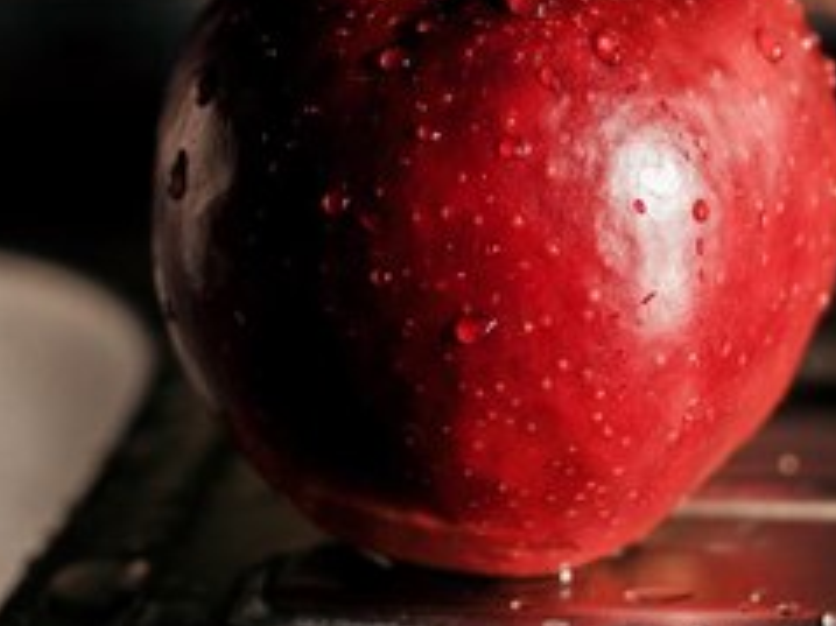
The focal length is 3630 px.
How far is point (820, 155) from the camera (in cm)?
35.7
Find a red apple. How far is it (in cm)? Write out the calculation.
Location: (498, 218)
Edges: (225, 414), (792, 1)
Size in the image = sqrt((792 - 225)^2 + (414 - 1)^2) = 701 px
True size: about 6.7 cm
Depth = focal length * true size / size in the image = 3630 * 6.7 / 701 = 34.7 cm
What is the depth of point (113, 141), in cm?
50.6
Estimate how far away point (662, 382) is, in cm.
34.9
